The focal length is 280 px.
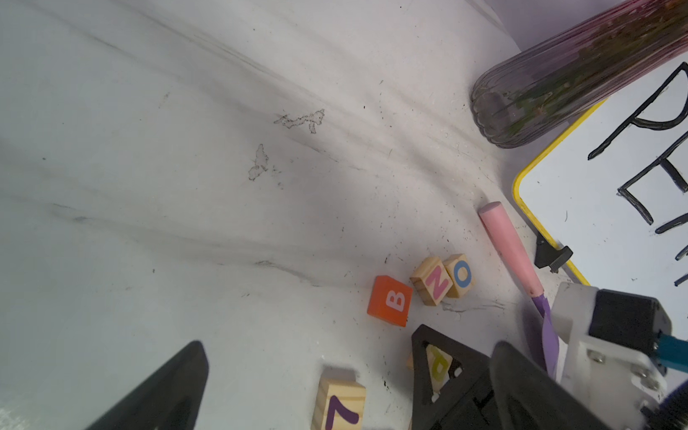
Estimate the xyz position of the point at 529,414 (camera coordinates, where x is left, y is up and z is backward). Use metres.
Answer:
(-0.051, -0.051, -0.078)

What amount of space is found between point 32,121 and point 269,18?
0.172m

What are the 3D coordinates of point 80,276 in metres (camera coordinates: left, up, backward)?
(0.138, -0.030, -0.154)

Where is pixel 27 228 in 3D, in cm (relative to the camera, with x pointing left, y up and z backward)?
(16.0, -0.6, -14.8)

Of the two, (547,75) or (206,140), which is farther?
(547,75)

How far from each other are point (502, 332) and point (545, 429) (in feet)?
0.886

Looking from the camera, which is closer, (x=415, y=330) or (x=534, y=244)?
(x=415, y=330)

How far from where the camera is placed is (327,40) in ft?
0.859

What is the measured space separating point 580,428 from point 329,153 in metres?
0.211

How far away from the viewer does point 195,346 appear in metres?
0.094

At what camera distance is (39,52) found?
0.161 meters

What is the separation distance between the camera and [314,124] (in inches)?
9.37

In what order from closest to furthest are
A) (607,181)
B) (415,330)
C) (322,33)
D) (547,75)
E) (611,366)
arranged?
(611,366) < (415,330) < (322,33) < (547,75) < (607,181)

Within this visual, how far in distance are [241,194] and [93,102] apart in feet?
0.317

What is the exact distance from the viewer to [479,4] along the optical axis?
0.426 metres

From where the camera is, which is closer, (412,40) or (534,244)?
(412,40)

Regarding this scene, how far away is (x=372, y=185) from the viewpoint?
0.840 feet

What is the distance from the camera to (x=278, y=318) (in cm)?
19.7

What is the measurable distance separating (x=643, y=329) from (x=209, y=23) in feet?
1.091

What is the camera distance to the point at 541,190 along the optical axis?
0.325m

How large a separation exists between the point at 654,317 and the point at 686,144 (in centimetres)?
30.9

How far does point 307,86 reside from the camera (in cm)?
24.2

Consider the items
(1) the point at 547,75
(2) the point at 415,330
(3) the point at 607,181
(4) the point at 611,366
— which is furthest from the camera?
(3) the point at 607,181
